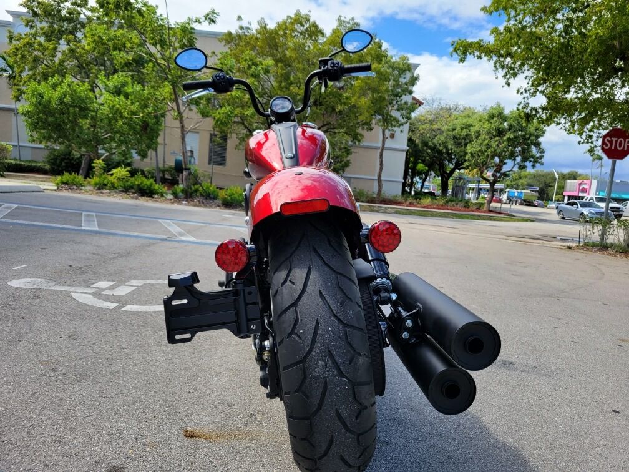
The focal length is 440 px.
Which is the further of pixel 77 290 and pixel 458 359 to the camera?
pixel 77 290

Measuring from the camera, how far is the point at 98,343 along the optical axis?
3.38 meters

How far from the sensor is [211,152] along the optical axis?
1352 inches

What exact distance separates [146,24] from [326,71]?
15.4 meters

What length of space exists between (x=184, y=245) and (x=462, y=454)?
20.7 ft

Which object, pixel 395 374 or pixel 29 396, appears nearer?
pixel 29 396

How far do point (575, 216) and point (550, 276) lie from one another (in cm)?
3307

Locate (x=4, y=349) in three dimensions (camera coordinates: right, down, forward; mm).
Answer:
(-2192, 800, 3109)

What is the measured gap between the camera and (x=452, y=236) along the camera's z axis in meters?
13.3

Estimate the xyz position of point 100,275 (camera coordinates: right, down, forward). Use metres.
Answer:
(-2.56, 0.47, 5.25)

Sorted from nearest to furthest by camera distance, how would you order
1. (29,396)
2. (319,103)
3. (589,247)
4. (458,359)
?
(458,359) < (29,396) < (589,247) < (319,103)

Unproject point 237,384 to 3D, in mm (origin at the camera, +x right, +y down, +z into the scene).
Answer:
(-516, 996, 2947)

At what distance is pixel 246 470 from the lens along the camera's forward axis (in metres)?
2.06

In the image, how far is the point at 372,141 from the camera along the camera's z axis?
36.1 m

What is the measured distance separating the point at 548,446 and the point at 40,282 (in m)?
4.85

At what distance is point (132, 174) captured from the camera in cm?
2870

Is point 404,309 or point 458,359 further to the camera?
point 404,309

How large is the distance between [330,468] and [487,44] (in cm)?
1319

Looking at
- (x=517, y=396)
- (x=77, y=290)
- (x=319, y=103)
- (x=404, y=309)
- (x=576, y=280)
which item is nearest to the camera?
(x=404, y=309)

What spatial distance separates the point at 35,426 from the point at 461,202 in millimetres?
35719

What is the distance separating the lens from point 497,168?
3475 centimetres

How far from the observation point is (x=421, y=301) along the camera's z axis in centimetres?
202

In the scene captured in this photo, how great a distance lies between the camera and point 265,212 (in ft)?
6.45
